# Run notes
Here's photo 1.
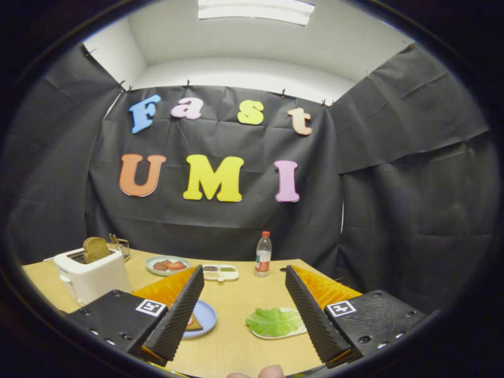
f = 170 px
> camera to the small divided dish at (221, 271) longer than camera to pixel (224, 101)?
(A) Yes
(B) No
(B) No
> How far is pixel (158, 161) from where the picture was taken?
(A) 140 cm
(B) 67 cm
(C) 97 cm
(C) 97 cm
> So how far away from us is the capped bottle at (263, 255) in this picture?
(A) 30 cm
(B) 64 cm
(B) 64 cm
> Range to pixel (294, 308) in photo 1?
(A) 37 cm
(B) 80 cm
(A) 37 cm
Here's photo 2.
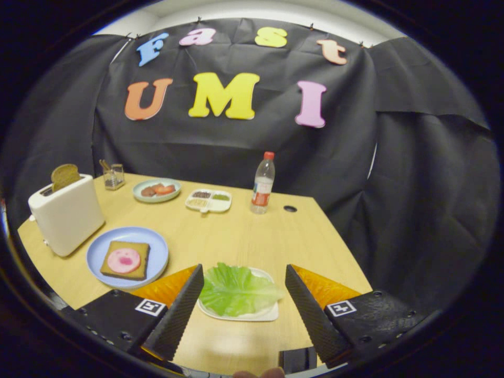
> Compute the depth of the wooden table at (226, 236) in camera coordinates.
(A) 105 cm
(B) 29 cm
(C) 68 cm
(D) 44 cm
(D) 44 cm
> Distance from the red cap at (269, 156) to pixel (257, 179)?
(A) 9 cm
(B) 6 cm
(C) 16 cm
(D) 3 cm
(A) 9 cm
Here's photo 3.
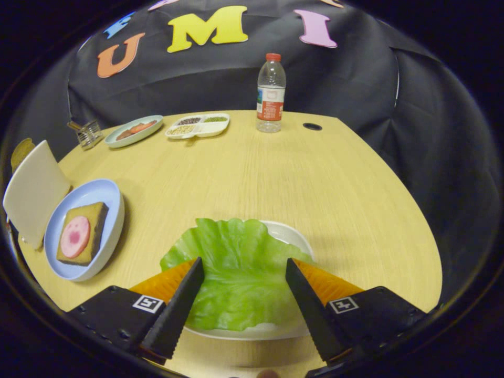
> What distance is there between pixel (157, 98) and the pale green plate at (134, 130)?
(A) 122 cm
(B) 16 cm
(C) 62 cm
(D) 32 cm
(D) 32 cm
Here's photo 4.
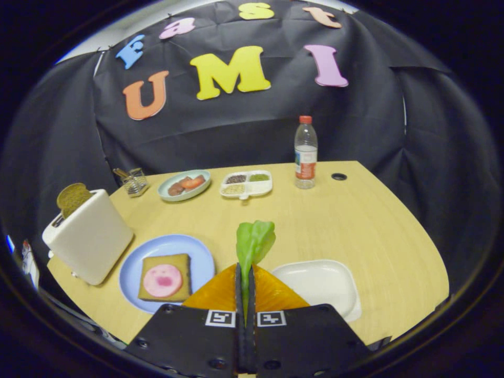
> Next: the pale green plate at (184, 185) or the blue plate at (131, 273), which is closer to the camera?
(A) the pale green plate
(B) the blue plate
(B) the blue plate
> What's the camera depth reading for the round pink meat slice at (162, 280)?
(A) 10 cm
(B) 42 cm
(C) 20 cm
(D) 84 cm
(C) 20 cm
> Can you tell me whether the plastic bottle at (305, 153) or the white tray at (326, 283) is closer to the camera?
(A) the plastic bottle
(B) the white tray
(B) the white tray
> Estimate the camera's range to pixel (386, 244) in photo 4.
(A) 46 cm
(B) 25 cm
(B) 25 cm
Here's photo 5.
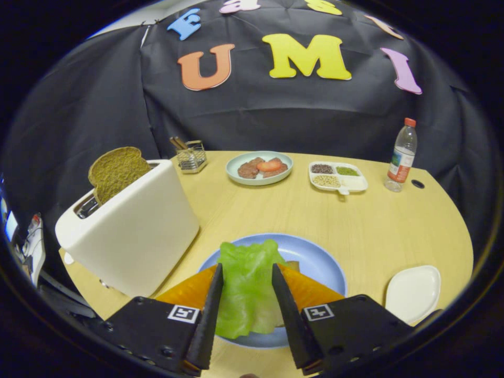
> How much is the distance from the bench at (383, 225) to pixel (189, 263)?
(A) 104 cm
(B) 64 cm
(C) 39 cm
(C) 39 cm
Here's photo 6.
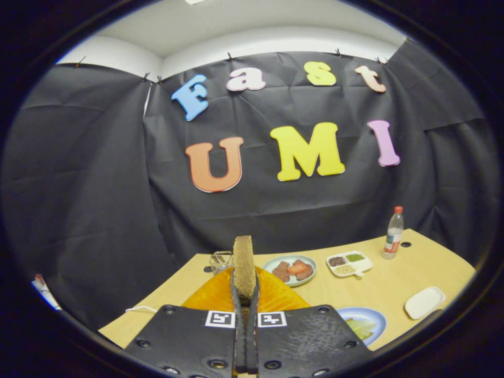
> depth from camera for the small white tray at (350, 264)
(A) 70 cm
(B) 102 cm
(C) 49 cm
(C) 49 cm
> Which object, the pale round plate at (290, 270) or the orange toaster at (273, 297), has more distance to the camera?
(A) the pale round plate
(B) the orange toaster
(A) the pale round plate
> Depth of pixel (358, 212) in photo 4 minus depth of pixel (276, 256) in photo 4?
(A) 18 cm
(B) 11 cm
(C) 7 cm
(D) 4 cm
(C) 7 cm
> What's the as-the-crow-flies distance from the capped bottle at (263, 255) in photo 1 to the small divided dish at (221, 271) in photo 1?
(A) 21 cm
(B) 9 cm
(A) 21 cm
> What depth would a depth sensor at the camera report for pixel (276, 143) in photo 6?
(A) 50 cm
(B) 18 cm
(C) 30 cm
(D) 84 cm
(D) 84 cm
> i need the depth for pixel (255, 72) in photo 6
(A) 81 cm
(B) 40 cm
(A) 81 cm
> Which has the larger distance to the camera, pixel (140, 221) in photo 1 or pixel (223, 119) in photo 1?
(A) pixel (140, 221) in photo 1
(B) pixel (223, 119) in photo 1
(B) pixel (223, 119) in photo 1
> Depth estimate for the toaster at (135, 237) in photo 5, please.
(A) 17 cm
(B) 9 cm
(A) 17 cm
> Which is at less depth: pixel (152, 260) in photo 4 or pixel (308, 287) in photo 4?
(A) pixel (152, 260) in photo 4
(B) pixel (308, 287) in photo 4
(B) pixel (308, 287) in photo 4
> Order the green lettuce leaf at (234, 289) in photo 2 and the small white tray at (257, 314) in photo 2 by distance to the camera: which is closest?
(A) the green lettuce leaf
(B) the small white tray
(B) the small white tray
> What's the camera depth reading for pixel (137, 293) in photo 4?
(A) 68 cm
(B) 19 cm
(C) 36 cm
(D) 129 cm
(B) 19 cm
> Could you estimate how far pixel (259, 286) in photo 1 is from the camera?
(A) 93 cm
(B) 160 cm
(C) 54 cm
(C) 54 cm
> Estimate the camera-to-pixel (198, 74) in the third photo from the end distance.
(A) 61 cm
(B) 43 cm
(A) 61 cm
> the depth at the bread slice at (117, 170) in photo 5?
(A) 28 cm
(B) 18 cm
(B) 18 cm
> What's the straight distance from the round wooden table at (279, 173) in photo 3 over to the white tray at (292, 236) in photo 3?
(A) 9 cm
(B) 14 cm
(B) 14 cm
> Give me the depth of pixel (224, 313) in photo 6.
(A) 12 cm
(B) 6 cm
(B) 6 cm
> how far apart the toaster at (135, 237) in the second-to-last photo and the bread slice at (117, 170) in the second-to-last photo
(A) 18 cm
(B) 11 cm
(B) 11 cm
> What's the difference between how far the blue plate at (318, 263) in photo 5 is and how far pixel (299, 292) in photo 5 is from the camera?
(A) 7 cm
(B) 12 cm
(B) 12 cm
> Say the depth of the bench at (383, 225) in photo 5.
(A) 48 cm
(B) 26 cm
(B) 26 cm
